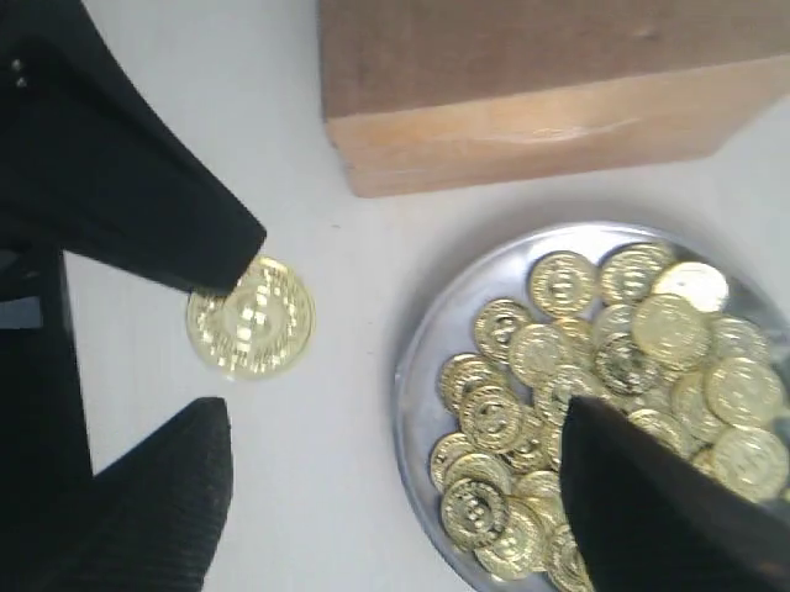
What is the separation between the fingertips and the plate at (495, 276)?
0.213 meters.
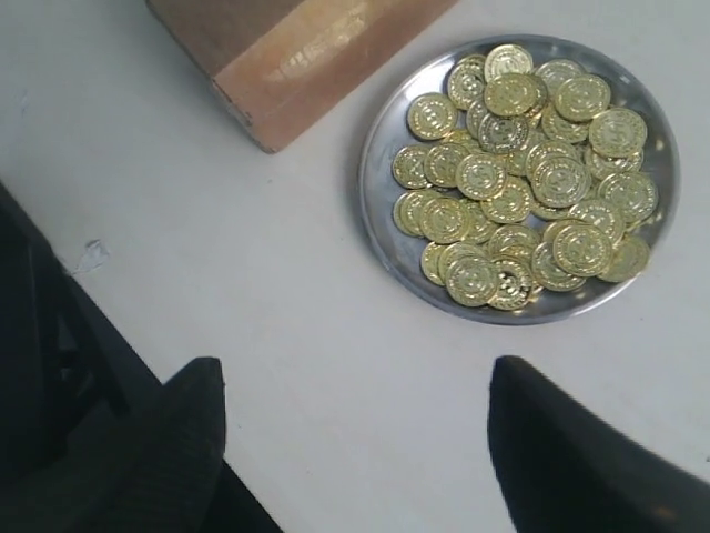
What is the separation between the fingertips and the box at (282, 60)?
0.278 meters.
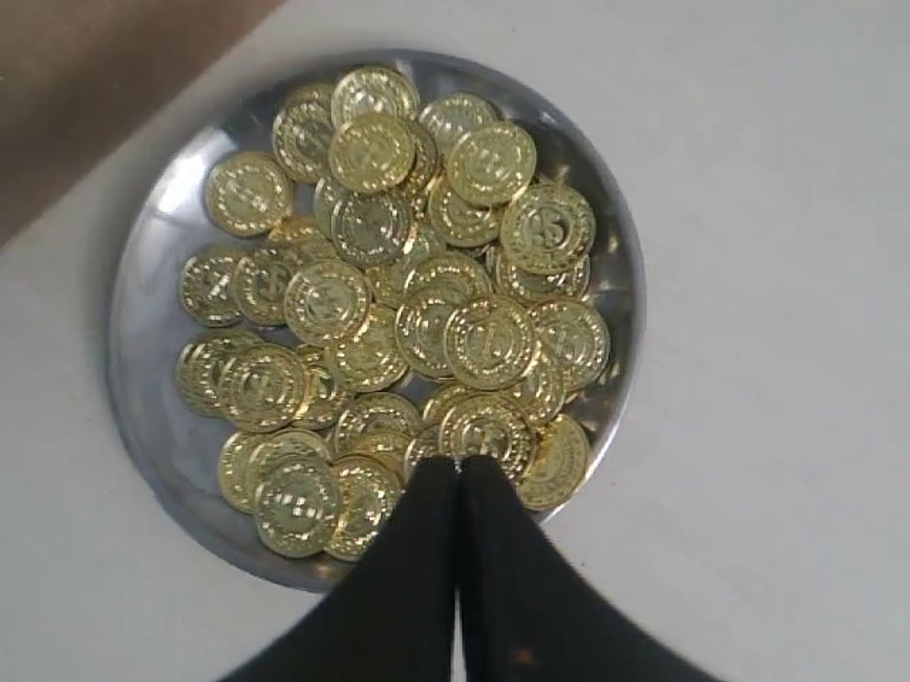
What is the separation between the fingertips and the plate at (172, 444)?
0.180 meters.
